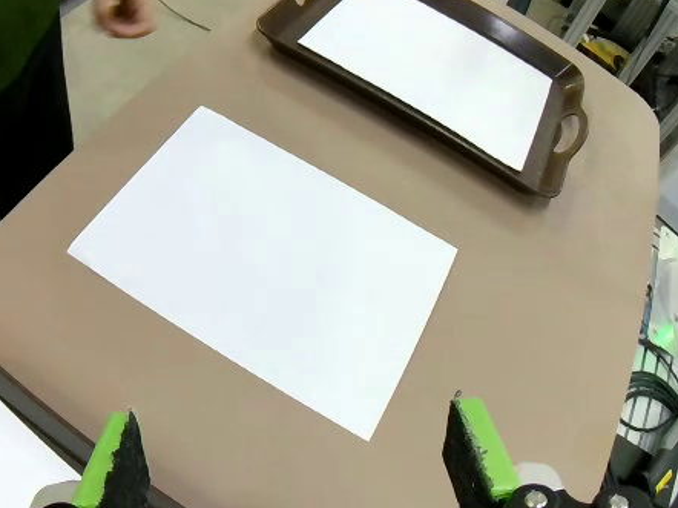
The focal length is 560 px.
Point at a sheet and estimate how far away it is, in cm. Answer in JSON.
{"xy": [309, 284], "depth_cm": 47.6}
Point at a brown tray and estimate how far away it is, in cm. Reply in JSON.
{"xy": [286, 23], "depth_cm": 63.1}
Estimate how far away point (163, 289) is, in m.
0.45
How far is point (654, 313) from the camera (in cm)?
70.0
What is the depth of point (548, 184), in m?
0.57
